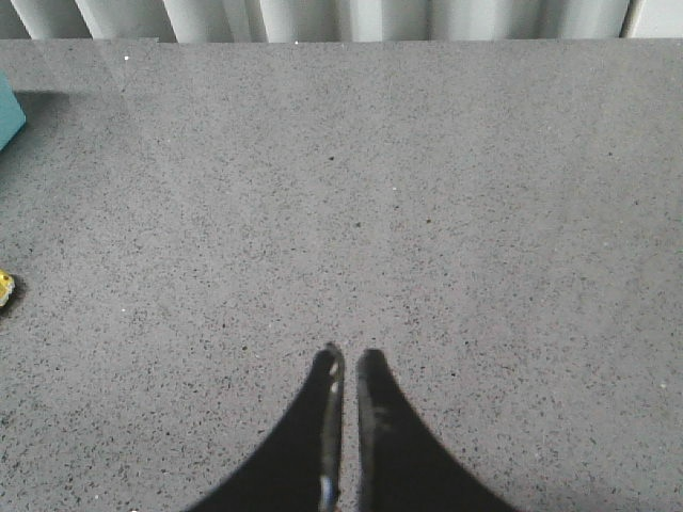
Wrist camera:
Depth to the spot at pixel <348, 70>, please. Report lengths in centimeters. Depth: 58.7 centimeters.
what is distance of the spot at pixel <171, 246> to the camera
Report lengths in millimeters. The spot at pixel <171, 246> sits about 443 millimeters away.
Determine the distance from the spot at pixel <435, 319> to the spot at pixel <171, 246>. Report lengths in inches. ~9.0 inches
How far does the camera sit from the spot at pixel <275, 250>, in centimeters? That's 43.0 centimeters.
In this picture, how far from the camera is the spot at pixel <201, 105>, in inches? Close to 22.4 inches.
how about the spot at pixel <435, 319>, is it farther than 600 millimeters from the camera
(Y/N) N.
